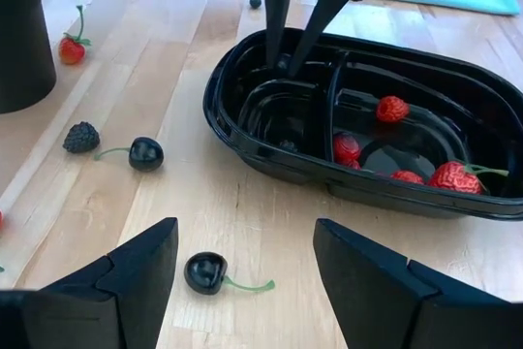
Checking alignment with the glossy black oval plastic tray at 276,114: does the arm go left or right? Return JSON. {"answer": "right"}
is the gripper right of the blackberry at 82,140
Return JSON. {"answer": true}
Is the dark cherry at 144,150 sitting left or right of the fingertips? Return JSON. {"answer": "left"}
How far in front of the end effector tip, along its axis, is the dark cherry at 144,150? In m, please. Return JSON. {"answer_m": 0.126}
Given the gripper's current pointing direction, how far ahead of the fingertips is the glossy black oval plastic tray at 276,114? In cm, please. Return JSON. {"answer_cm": 18.6}
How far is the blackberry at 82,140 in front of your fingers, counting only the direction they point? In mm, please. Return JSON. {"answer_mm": 138}
